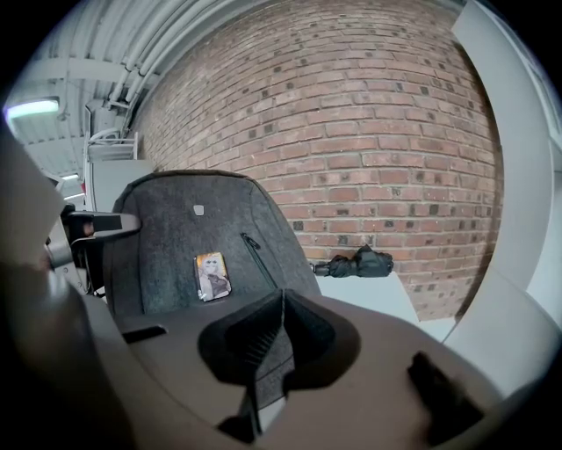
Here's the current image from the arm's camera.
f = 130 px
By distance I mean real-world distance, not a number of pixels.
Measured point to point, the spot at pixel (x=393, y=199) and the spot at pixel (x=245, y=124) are 67 cm apart.
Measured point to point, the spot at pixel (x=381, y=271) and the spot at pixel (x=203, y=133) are 106 cm apart.
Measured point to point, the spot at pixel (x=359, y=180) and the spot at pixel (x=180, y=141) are 107 cm apart.
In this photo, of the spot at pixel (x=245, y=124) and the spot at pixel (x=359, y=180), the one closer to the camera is the spot at pixel (x=359, y=180).
